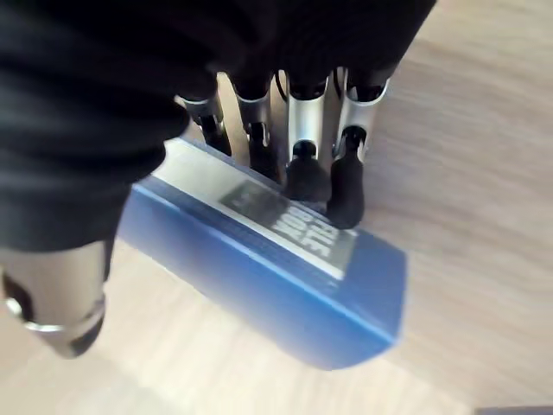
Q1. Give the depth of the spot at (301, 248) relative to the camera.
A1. 111 millimetres

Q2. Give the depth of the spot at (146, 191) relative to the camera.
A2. 109 millimetres

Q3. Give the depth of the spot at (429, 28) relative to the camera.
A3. 69 millimetres

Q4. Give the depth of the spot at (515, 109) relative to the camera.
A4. 70 millimetres

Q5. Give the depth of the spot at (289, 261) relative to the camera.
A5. 107 millimetres

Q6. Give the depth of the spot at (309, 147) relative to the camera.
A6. 127 millimetres

